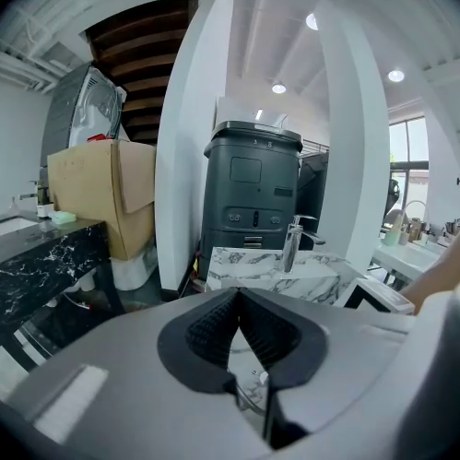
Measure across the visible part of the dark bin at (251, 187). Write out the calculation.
Physical size ≈ 52.2 cm
Edge pixels: (205, 198), (296, 204)
Apparent size = √((296 − 205)² + (204 − 198)²) = 91 px
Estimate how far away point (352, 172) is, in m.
0.480
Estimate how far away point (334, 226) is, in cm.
59.5
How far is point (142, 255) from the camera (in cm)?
85.5
